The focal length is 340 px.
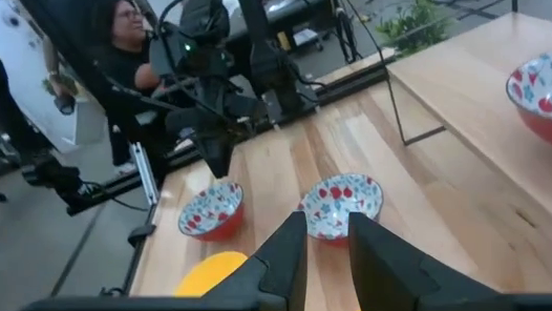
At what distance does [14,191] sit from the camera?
412.7 centimetres

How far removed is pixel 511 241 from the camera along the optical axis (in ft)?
1.202

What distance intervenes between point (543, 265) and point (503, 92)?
184 millimetres

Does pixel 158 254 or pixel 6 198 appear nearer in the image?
pixel 158 254

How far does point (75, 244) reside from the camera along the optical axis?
8.573 feet

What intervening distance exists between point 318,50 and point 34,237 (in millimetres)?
3139

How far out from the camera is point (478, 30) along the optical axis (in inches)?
18.61

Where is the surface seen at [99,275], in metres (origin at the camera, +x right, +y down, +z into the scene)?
(-1.116, 0.762, 2.182)

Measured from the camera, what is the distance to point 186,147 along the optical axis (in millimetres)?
898

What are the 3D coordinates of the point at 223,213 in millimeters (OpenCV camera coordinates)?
(-93, 104, 610)

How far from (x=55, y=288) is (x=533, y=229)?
2.701m

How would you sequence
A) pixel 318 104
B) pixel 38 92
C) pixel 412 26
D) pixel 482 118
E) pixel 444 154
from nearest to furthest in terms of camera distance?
pixel 482 118 < pixel 444 154 < pixel 412 26 < pixel 318 104 < pixel 38 92

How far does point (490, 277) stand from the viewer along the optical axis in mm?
346

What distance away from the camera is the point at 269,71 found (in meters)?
0.753

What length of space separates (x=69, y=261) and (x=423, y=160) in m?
2.669

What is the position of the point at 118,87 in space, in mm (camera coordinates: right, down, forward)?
(-338, -145, 752)

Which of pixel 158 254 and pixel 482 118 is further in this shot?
pixel 158 254

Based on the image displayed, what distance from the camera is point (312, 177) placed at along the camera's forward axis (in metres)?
0.615

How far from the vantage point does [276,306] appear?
0.162ft

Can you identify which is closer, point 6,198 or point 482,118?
point 482,118

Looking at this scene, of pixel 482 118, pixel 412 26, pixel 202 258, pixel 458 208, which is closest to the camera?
pixel 482 118

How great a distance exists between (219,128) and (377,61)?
21.50 inches

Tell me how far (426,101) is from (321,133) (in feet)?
1.110
